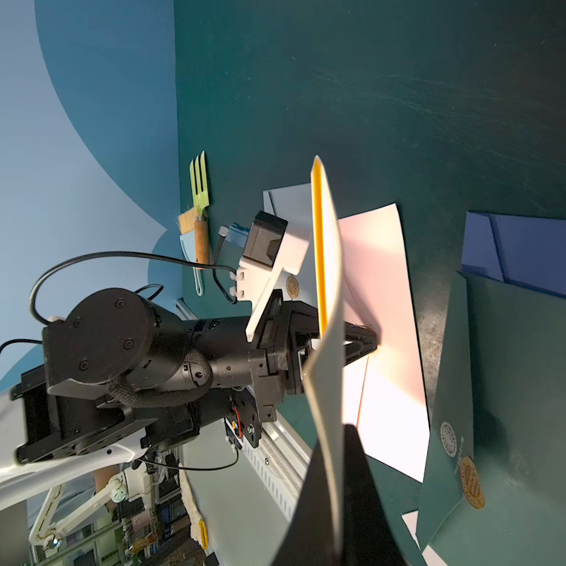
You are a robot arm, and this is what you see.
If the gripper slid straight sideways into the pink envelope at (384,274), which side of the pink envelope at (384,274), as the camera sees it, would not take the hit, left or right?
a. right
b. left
a
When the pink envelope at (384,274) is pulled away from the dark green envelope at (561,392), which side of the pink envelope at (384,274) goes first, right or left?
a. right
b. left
b
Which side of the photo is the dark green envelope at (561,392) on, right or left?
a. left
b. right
b
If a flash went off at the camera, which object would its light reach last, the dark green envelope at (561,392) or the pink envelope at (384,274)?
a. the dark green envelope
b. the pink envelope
b
